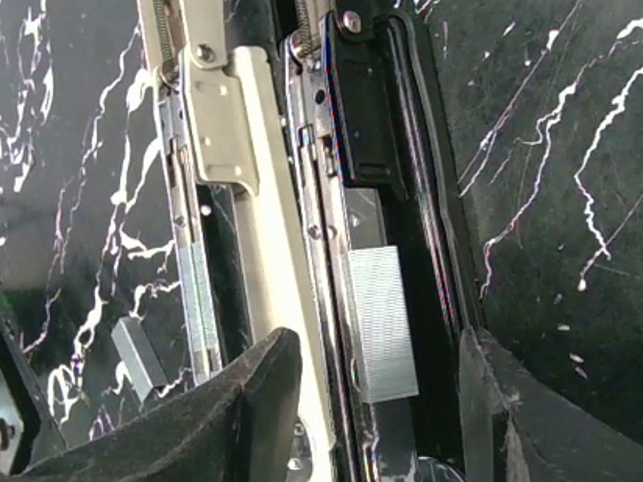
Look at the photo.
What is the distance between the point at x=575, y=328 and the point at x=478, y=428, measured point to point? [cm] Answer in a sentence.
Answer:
A straight line from the point at x=575, y=328 to the point at x=478, y=428 would be 5.6 cm long.
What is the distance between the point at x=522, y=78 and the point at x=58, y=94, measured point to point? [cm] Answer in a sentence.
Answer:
A straight line from the point at x=522, y=78 to the point at x=58, y=94 would be 26.0 cm long.
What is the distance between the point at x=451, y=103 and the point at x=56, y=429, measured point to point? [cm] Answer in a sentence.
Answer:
A straight line from the point at x=451, y=103 to the point at x=56, y=429 would be 30.2 cm long.
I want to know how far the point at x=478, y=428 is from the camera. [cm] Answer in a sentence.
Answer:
In camera coordinates, the point at x=478, y=428 has a depth of 11.1 cm.
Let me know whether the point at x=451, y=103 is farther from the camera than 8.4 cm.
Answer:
yes
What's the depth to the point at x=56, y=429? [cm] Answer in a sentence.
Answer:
From the viewpoint of this photo, the point at x=56, y=429 is 38.1 cm away.
